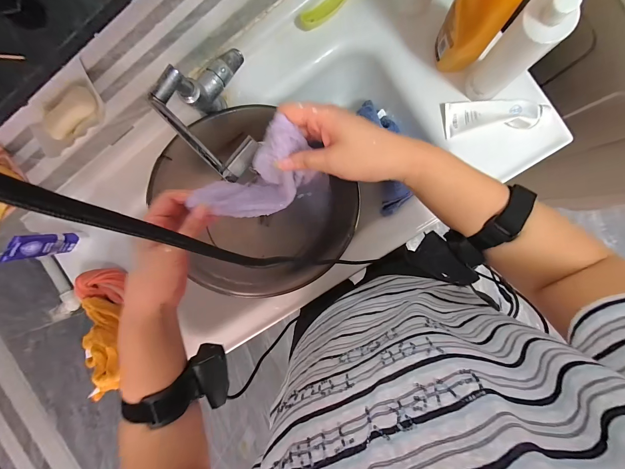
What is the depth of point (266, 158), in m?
0.298
